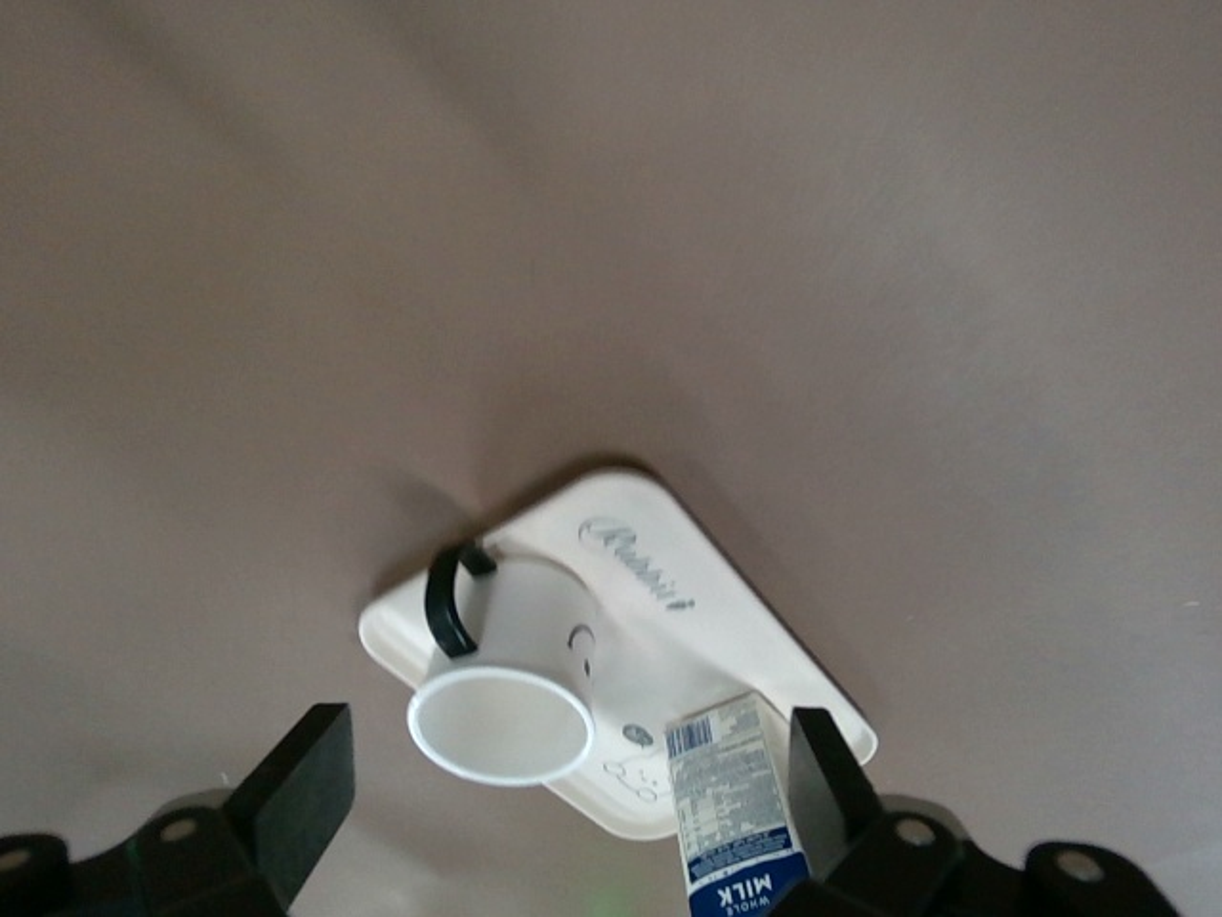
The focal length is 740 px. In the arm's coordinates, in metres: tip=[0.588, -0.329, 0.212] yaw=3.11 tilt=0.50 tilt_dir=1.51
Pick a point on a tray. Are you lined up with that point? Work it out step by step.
Tray: pixel (716, 602)
Going straight down, the gripper lands at: (598, 342)
Gap right in the picture ~ 0.065 m
Gap up in the picture ~ -0.165 m
Picture right, in the arm's axes = (cos(yaw), sin(yaw)) = (cos(3.11), sin(3.11)) = (-1.000, 0.032)
Picture up, in the arm's axes = (-sin(yaw), cos(yaw)) = (-0.032, -1.000)
Move = gap right * picture right + gap up * picture up = 0.065 * (-1.000, 0.032) + (-0.165) * (-0.032, -1.000) = (-0.060, 0.167) m
New position = tip + move = (0.588, -0.329) + (-0.060, 0.167) = (0.528, -0.162) m
Length of the move = sqrt((-0.060)**2 + 0.167**2) = 0.177 m
Lined up (within 0.02 m)? 0.177 >= 0.02, so no
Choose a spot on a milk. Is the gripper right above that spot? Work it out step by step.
Milk: pixel (736, 812)
Going straight down, the gripper lands at: (598, 342)
Gap right in the picture ~ 0.074 m
Gap up in the picture ~ -0.258 m
Picture right, in the arm's axes = (cos(yaw), sin(yaw)) = (cos(3.11), sin(3.11)) = (-1.000, 0.032)
Picture up, in the arm's axes = (-sin(yaw), cos(yaw)) = (-0.032, -1.000)
Move = gap right * picture right + gap up * picture up = 0.074 * (-1.000, 0.032) + (-0.258) * (-0.032, -1.000) = (-0.066, 0.260) m
New position = tip + move = (0.588, -0.329) + (-0.066, 0.260) = (0.522, -0.069) m
Length of the move = sqrt((-0.066)**2 + 0.260**2) = 0.268 m
Lined up (within 0.02 m)? 0.268 >= 0.02, so no
